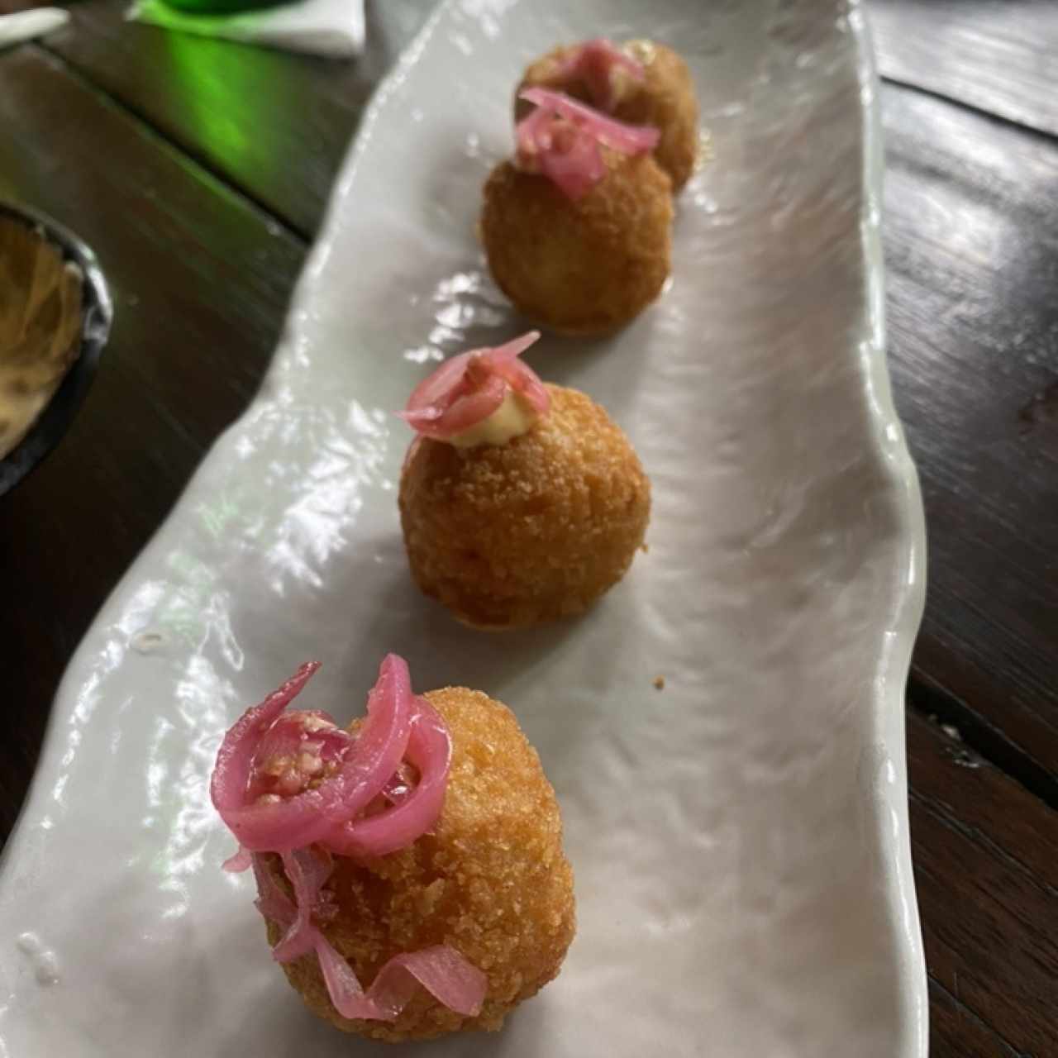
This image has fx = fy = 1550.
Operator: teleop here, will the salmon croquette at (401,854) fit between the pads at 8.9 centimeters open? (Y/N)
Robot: Y
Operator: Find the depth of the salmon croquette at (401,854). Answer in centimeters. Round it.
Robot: About 20 centimeters.
